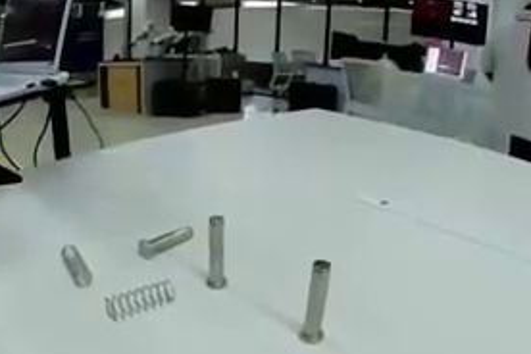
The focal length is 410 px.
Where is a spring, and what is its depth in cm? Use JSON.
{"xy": [149, 297], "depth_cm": 30.9}
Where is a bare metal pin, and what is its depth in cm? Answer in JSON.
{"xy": [216, 278], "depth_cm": 32.1}
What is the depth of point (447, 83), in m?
1.763
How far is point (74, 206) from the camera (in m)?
0.468
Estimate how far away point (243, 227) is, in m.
0.424
